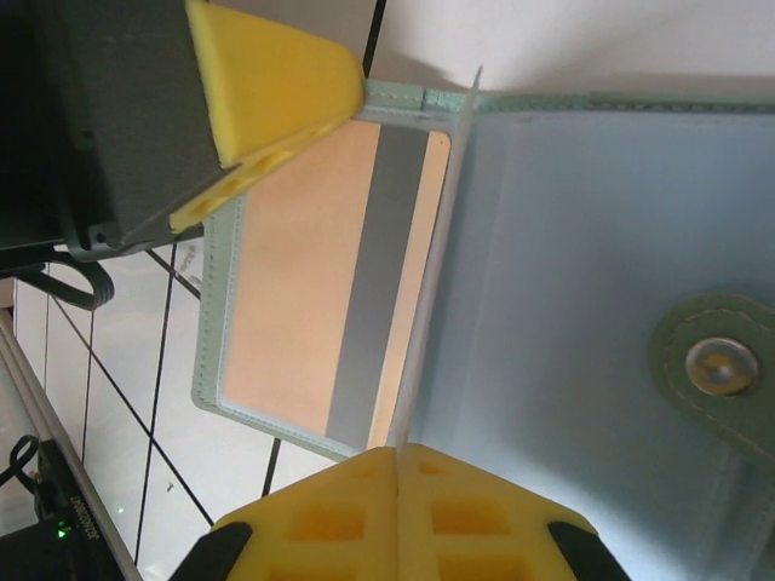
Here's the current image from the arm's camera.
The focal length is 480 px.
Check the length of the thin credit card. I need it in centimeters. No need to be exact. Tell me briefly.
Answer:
Estimated 9 cm.
